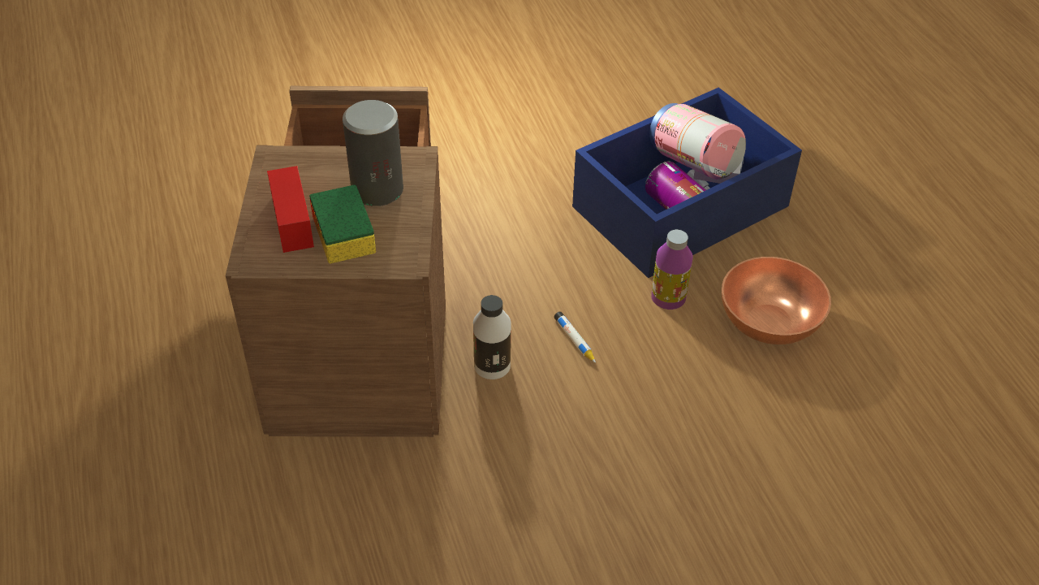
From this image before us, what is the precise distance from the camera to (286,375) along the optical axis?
1506 mm

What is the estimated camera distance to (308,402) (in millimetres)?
1546

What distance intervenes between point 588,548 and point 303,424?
420 mm

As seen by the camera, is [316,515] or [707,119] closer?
[316,515]

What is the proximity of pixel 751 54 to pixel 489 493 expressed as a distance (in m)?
1.119

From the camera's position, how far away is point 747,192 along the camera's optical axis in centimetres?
183.4

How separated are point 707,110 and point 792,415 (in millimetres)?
587

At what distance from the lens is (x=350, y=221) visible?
4.563ft

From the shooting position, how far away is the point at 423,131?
64.42 inches

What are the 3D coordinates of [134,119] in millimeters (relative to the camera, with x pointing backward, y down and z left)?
(-2079, -310, 688)

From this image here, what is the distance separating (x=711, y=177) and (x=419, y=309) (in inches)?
24.42

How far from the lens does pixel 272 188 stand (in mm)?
1419

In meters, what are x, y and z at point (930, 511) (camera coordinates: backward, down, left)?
(-1.527, 0.287, -0.539)

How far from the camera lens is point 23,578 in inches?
56.86

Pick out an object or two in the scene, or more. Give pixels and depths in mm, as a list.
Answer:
- bottle (492, 339): 1611 mm
- jar (698, 140): 1803 mm

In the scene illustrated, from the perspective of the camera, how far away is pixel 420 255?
4.608 feet

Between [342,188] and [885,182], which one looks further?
[885,182]

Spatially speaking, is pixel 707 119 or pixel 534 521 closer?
pixel 534 521
